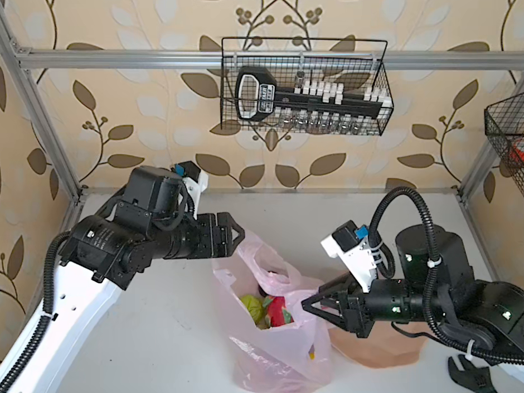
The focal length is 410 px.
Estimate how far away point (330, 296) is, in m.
0.57
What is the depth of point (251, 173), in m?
1.22
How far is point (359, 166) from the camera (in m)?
1.20
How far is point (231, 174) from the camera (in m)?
1.22
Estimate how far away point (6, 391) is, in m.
0.40
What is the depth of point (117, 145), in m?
1.14
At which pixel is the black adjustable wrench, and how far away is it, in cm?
(467, 377), 86.8 cm
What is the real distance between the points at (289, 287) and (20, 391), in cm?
41.0
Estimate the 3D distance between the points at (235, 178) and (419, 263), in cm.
81.4
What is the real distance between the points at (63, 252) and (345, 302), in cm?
35.7
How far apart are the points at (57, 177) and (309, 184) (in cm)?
74.5
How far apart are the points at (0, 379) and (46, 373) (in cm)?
4.7
